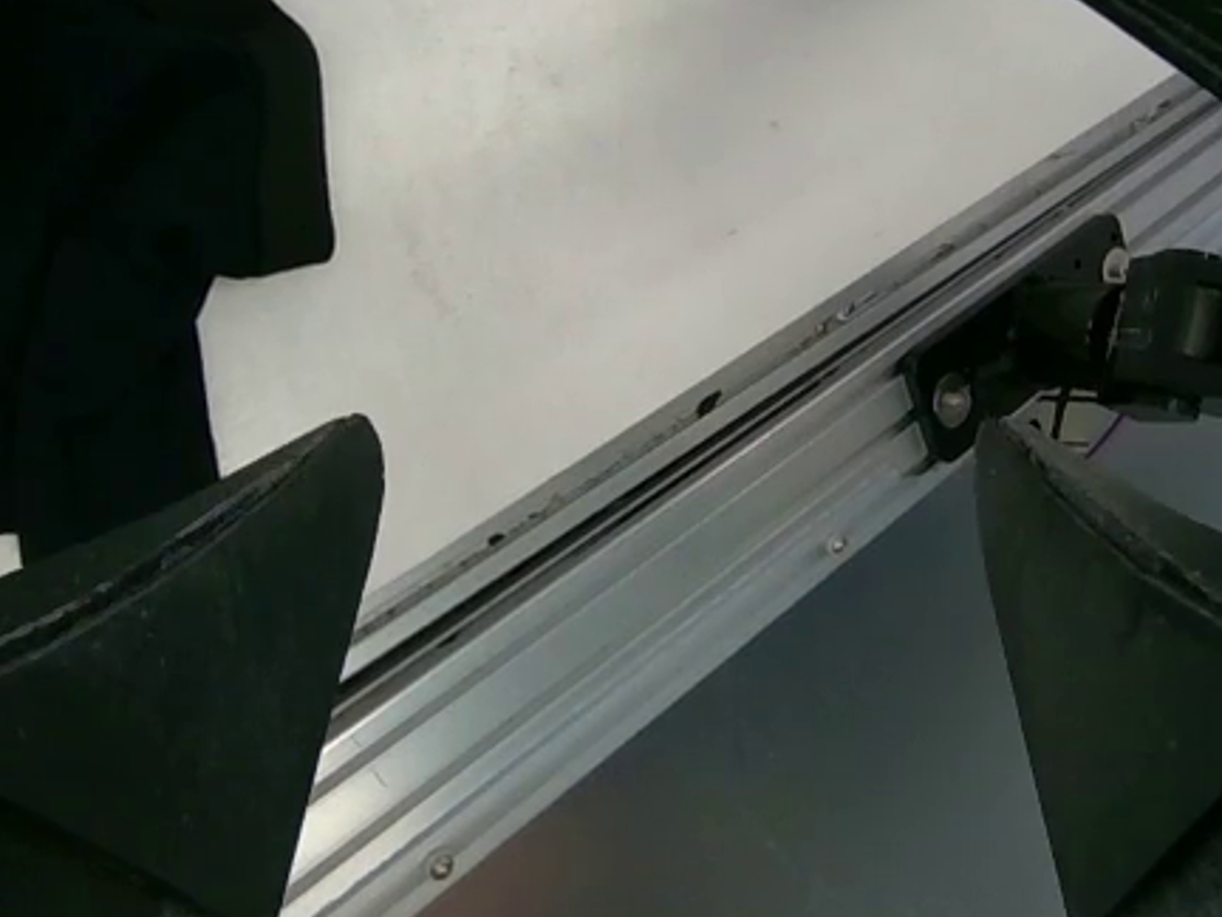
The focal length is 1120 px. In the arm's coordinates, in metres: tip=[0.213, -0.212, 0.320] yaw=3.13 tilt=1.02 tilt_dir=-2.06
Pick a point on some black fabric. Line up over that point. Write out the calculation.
Black fabric: pixel (74, 114)
Going straight down, the gripper lands at: (201, 338)
Offset right in the picture ≈ -0.042 m
Offset up in the picture ≈ 0.074 m
Picture right, in the arm's axes = (cos(yaw), sin(yaw)) = (cos(3.13), sin(3.13)) = (-1.000, 0.012)
Picture up, in the arm's axes = (-sin(yaw), cos(yaw)) = (-0.012, -1.000)
Move = offset right · picture right + offset up · picture up = -0.042 · (-1.000, 0.012) + 0.074 · (-0.012, -1.000) = (0.041, -0.075) m
New position = tip + move = (0.213, -0.212) + (0.041, -0.075) = (0.254, -0.287) m
Length of the move = √(0.041² + (-0.075)²) = 0.085 m
Lined up before moving (within 0.02 m)? 0.085 ≥ 0.02, so no
